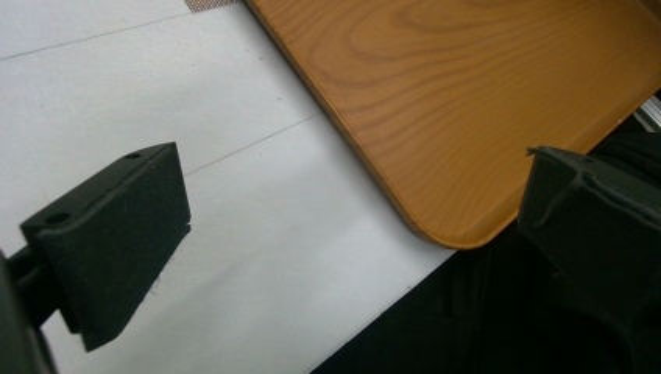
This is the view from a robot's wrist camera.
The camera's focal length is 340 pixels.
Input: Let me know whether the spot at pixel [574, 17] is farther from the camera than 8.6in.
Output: yes
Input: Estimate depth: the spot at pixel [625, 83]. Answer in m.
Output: Its depth is about 0.281m.
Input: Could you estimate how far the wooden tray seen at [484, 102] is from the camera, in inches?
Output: Its depth is about 9.0in.
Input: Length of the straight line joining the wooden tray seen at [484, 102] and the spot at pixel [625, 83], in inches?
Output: My estimate is 6.1in.
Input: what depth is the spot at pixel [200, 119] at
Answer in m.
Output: Looks like 0.174m.
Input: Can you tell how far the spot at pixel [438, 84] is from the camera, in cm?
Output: About 22.4cm.
